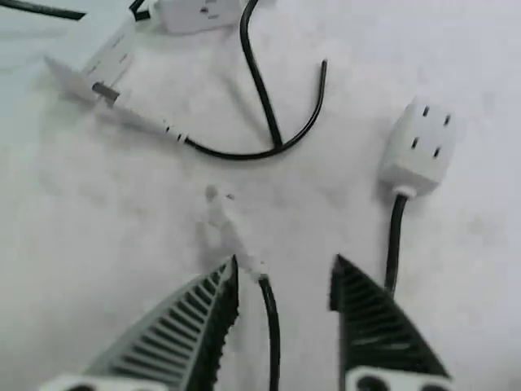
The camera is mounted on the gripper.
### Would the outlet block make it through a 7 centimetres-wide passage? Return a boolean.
true

